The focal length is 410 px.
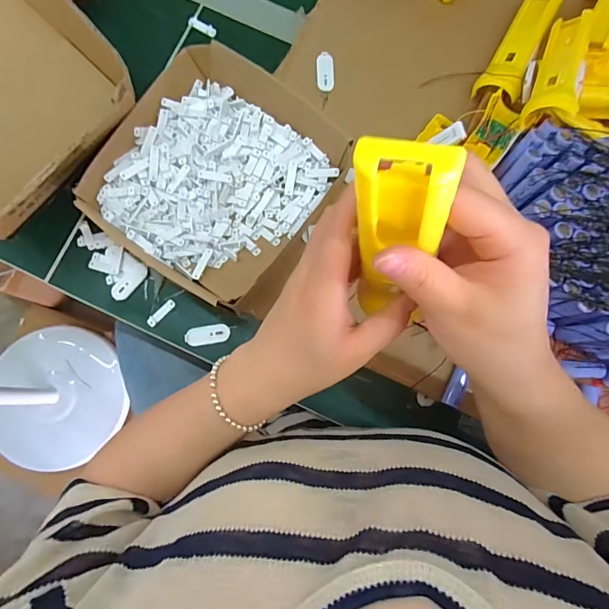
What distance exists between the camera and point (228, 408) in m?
0.285

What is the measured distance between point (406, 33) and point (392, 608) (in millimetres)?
606

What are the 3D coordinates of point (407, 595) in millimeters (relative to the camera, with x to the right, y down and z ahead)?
(48, 136, 187)

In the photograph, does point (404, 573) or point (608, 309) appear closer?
point (404, 573)

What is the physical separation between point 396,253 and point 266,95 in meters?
0.360

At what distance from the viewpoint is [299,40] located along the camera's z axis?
20.31 inches

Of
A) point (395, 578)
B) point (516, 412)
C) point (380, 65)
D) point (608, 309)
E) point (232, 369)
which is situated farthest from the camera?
point (380, 65)

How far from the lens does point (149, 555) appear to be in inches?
9.13

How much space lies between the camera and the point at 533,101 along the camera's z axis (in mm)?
425

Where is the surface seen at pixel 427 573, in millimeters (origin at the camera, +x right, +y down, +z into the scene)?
(58, 127, 190)

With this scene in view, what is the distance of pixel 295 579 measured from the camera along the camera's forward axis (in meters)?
0.198

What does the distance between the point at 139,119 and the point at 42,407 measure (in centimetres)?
86.7

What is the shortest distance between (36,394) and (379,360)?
94.2cm

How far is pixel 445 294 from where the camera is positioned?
7.80 inches

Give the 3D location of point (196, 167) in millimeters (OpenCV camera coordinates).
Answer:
(-120, -152, 458)

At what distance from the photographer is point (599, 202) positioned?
16.05 inches

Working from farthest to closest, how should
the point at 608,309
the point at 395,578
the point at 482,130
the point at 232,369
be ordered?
the point at 482,130 → the point at 608,309 → the point at 232,369 → the point at 395,578

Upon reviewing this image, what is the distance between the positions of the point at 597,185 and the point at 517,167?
7.6 cm

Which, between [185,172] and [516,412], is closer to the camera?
[516,412]

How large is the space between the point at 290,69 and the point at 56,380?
3.117 feet

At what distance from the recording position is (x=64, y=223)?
47.4 centimetres

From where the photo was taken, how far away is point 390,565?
7.71 inches

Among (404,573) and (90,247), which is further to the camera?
(90,247)
